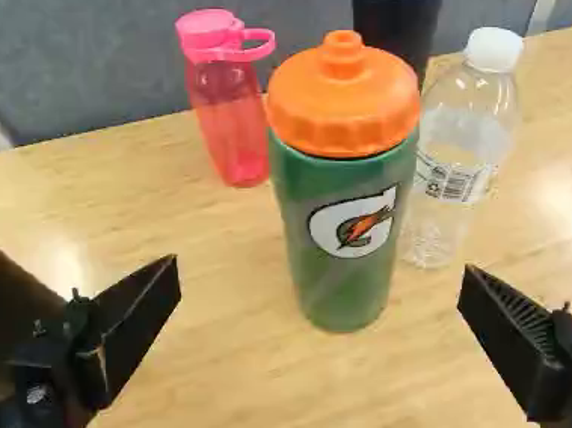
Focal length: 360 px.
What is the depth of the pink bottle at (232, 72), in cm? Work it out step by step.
Actual size ≈ 16.9 cm
Edge pixels: (221, 9), (252, 185)
Size in pixels = √((252 − 221)² + (185 − 9)²) = 179 px
Depth = focal length × actual size ÷ size in pixels = 360 × 16.9 ÷ 179 = 34.0 cm
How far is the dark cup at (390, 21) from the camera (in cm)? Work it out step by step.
Actual size ≈ 8.0 cm
Edge pixels: (353, 13), (435, 31)
Size in pixels = √((435 − 353)² + (31 − 13)²) = 84 px
Depth = focal length × actual size ÷ size in pixels = 360 × 8.0 ÷ 84 = 34.3 cm
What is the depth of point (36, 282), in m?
0.221
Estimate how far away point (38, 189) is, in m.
0.404
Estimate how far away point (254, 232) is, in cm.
34.4
